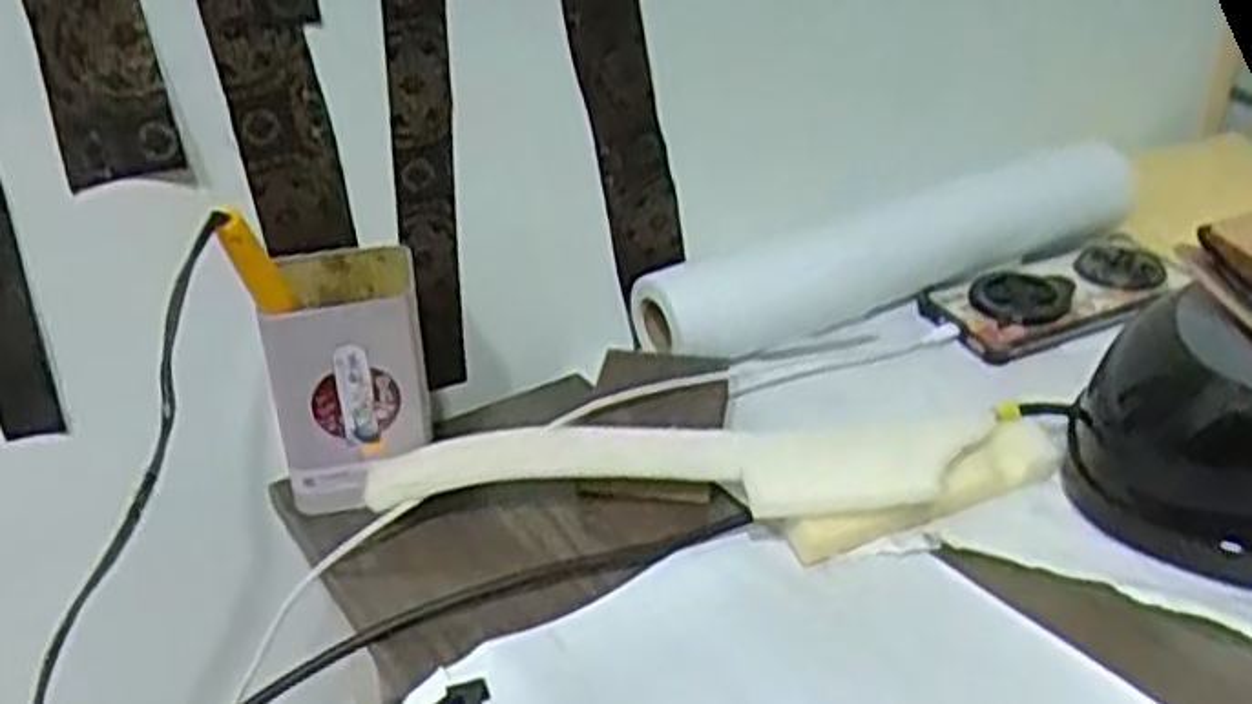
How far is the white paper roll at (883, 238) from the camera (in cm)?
75.5
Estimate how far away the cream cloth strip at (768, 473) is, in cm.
58.1
